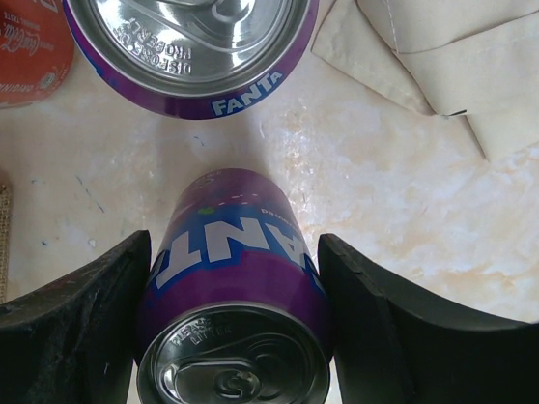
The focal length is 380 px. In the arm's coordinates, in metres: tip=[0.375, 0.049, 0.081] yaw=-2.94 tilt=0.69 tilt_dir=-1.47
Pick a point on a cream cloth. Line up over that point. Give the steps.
Cream cloth: pixel (448, 31)
Going straight down, the gripper lands at: (238, 240)
Error right in the picture ≈ 0.095 m
Error up in the picture ≈ 0.087 m
Picture right, in the arm's axes = (cos(yaw), sin(yaw)) = (cos(-2.94), sin(-2.94)) = (-0.980, -0.200)
Picture up, in the arm's axes = (-sin(yaw), cos(yaw)) = (0.200, -0.980)
Move = error right × picture right + error up × picture up = 0.095 × (-0.980, -0.200) + 0.087 × (0.200, -0.980) = (-0.076, -0.104) m
Goal = tip + move = (0.375, 0.049) + (-0.076, -0.104) = (0.299, -0.055) m
Distance to move = √((-0.076)² + (-0.104)²) = 0.129 m
Lined up before the move (within 0.02 m)? 0.129 ≥ 0.02, so no
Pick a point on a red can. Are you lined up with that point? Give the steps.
Red can: pixel (7, 44)
Going straight down, the gripper lands at: (238, 240)
Error right in the picture ≈ -0.075 m
Error up in the picture ≈ 0.071 m
Picture right, in the arm's axes = (cos(yaw), sin(yaw)) = (cos(-2.94), sin(-2.94)) = (-0.980, -0.200)
Picture up, in the arm's axes = (-sin(yaw), cos(yaw)) = (0.200, -0.980)
Move = error right × picture right + error up × picture up = -0.075 × (-0.980, -0.200) + 0.071 × (0.200, -0.980) = (0.088, -0.055) m
Goal = tip + move = (0.375, 0.049) + (0.088, -0.055) = (0.463, -0.006) m
Distance to move = √(0.088² + (-0.055)²) = 0.104 m
Lined up (within 0.02 m)? 0.104 ≥ 0.02, so no
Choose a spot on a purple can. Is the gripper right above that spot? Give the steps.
Purple can: pixel (195, 36)
Going straight down, the gripper lands at: (238, 240)
Error right in the picture ≈ -0.013 m
Error up in the picture ≈ 0.066 m
Picture right, in the arm's axes = (cos(yaw), sin(yaw)) = (cos(-2.94), sin(-2.94)) = (-0.980, -0.200)
Picture up, in the arm's axes = (-sin(yaw), cos(yaw)) = (0.200, -0.980)
Move = error right × picture right + error up × picture up = -0.013 × (-0.980, -0.200) + 0.066 × (0.200, -0.980) = (0.026, -0.062) m
Goal = tip + move = (0.375, 0.049) + (0.026, -0.062) = (0.401, -0.013) m
Distance to move = √(0.026² + (-0.062)²) = 0.067 m
Lined up (within 0.02 m)? 0.067 ≥ 0.02, so no
